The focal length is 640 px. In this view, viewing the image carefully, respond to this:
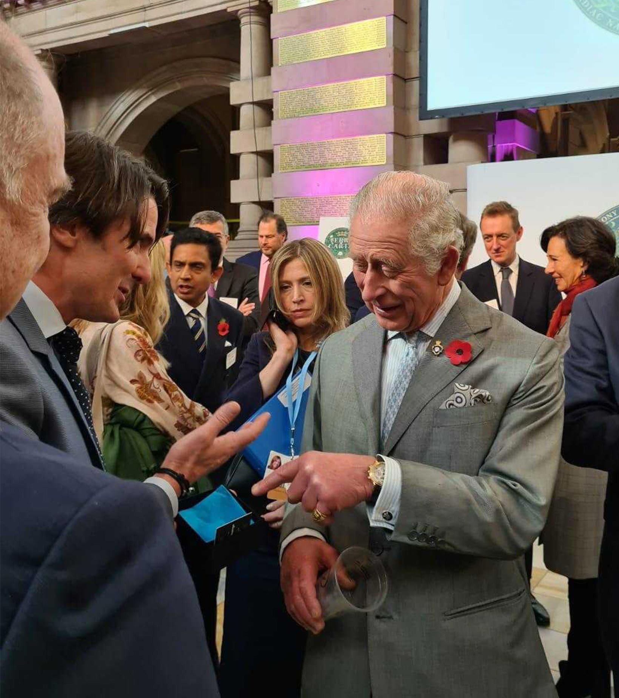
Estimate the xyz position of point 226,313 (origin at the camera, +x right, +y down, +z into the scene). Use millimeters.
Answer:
(-444, -189, 3424)

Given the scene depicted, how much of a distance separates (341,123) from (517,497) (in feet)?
23.1

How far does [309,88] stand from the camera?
778cm

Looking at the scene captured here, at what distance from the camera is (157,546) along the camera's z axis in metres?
0.50

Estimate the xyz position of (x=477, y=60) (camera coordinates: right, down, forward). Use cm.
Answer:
(175, -301, 666)

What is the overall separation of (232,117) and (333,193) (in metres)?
9.89

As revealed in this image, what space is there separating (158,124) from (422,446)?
36.2 feet

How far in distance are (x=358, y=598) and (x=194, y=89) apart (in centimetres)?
1059

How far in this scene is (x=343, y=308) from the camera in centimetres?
256

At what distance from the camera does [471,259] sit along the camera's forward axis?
571 centimetres

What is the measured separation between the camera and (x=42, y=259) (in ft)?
2.16

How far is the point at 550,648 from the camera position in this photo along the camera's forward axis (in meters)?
2.73

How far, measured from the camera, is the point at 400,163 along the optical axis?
7.48 metres

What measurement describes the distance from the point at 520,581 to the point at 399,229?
782 millimetres

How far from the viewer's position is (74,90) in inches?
433

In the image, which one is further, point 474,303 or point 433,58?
point 433,58

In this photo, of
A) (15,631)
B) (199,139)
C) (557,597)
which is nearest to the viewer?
(15,631)

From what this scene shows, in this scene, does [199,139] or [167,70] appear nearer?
[167,70]

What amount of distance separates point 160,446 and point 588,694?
1.81 m

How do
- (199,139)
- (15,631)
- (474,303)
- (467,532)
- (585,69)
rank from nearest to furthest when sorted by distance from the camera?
(15,631) → (467,532) → (474,303) → (585,69) → (199,139)

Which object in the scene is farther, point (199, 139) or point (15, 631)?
point (199, 139)

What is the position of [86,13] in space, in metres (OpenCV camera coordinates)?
(-3.37, -5.08, 9.66)

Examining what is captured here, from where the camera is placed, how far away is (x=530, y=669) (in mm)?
1266
